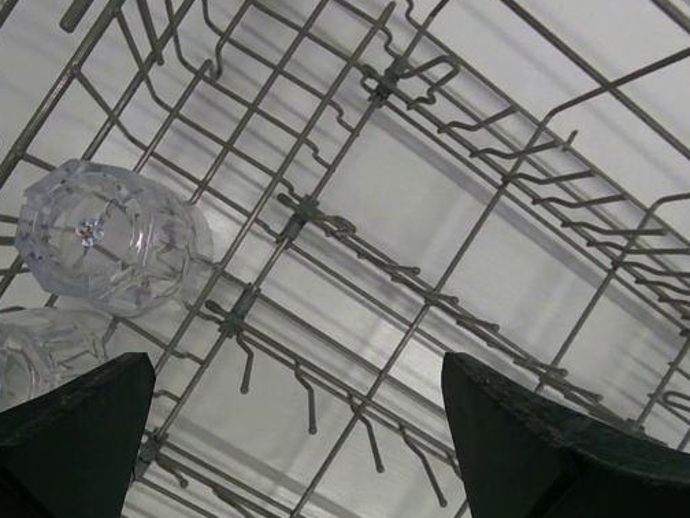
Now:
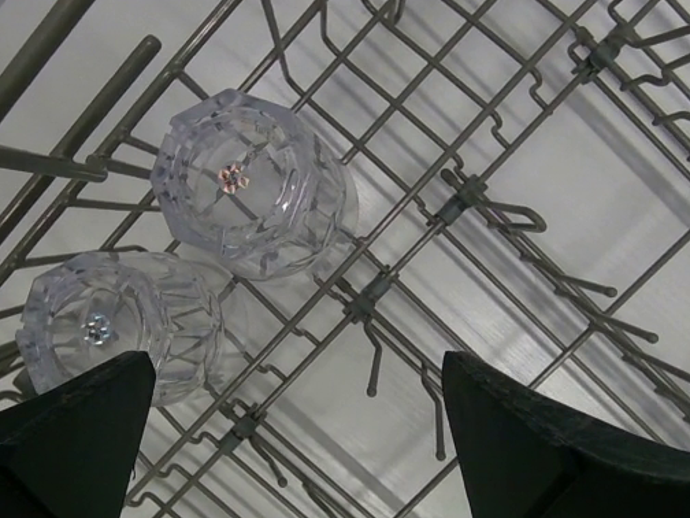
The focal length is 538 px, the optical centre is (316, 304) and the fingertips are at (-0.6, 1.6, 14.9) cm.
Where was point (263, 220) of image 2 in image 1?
[122, 262]
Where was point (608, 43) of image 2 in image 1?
[388, 75]
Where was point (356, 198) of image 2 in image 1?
[208, 230]
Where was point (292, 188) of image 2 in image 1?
[139, 232]
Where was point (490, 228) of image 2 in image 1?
[328, 236]
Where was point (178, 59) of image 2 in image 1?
[19, 144]
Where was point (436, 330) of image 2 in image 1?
[305, 332]
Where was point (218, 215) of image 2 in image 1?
[88, 265]
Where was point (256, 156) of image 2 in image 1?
[112, 209]
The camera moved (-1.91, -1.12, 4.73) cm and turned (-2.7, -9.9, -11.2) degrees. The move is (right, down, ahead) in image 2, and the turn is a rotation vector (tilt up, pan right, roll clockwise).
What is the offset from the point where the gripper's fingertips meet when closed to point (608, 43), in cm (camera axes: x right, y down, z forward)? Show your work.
Same point in image 1: (388, 75)
Lens distortion: small
Corrected for the turn = (388, 75) rotated by (2.7, 9.9, 11.2) degrees = (538, 62)
Shift in x = 538 - 608 = -70 px
Pixels from centre = 538 - 316 = 222 px
Depth = (focal length * move right - pixels from centre * move ahead) / shift = (538 * (-1.91) - 222 * 4.73) / (-70) = (-1027.58 - 1050.06) / (-70) = -2077.64 / (-70) = 29.7 cm
Right of the camera ≈ 16.4 cm
Down from the camera ≈ -14.6 cm
From the fingertips = (right, down, depth) - fingertips = (16.4, -14.6, 29.7) - (-0.6, 1.6, 14.9) = (17.0, -16.2, 14.8) cm
Between the fingers? no
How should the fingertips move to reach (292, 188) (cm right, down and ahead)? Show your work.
Same point in image 1: (139, 232)
Lens distortion: small
Corrected for the turn = (139, 232) rotated by (2.7, 9.9, 11.2) degrees = (255, 186)
Shift in x = 255 - 292 = -37 px
Pixels from centre = 255 - 316 = -61 px
Depth = (focal length * move right - pixels from centre * move ahead) / shift = (538 * (-1.91) - (-61) * 4.73) / (-37) = (-1027.58 - (-288.53)) / (-37) = -739.05 / (-37) = 20.0 cm
Right of the camera = (x - centre x) * depth / focal length = (292 - 316) * 20.0 / 538 = -0.9 cm
Down from the camera = (y - centre y) * depth / focal length = (188 - 304) * 20.0 / 538 = -4.3 cm
From the fingertips = (right, down, depth) - fingertips = (-0.9, -4.3, 20.0) - (-0.6, 1.6, 14.9) = (-0.3, -5.9, 5.1) cm
Between the fingers? no
